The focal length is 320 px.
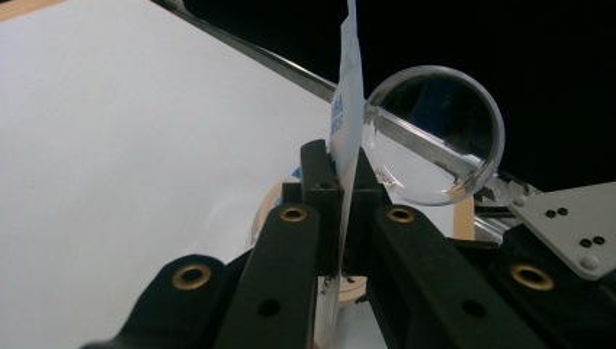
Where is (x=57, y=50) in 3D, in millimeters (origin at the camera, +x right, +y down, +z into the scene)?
(-243, -121, 304)

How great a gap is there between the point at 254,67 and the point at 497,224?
4.556 ft

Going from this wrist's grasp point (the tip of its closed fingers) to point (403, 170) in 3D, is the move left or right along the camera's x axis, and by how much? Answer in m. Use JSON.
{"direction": "right", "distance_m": 0.056}

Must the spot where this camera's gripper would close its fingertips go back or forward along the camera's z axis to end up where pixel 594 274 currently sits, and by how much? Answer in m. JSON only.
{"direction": "forward", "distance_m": 0.034}

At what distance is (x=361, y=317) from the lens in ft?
0.850

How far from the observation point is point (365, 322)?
0.258 m

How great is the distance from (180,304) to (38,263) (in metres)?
0.213

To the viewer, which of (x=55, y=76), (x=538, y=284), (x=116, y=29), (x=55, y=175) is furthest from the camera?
(x=116, y=29)

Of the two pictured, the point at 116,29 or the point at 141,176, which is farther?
the point at 116,29

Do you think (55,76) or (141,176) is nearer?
(141,176)

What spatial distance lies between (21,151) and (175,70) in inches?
6.38

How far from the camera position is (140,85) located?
1.036 feet

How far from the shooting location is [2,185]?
21.9 cm

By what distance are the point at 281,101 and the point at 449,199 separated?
0.252 metres

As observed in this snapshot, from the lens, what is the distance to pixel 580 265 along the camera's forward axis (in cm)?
14.6

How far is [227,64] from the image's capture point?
0.382 meters

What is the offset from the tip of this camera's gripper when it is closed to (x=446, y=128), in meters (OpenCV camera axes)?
(0.078, -0.023, 0.080)

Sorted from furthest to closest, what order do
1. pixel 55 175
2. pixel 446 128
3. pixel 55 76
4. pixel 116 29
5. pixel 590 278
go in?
pixel 116 29, pixel 55 76, pixel 55 175, pixel 446 128, pixel 590 278

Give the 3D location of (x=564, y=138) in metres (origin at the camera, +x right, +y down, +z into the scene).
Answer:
(0.675, -0.094, 0.823)

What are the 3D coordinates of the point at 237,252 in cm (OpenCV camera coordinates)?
(-5.6, 6.2, 25.3)

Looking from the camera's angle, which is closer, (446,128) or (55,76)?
(446,128)

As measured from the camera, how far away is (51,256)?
0.675 feet

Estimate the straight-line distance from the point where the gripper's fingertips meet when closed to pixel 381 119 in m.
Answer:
0.099

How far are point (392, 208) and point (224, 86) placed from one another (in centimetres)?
32.0

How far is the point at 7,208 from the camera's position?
0.698 ft

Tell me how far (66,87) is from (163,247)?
18.0cm

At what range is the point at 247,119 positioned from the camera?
342 millimetres
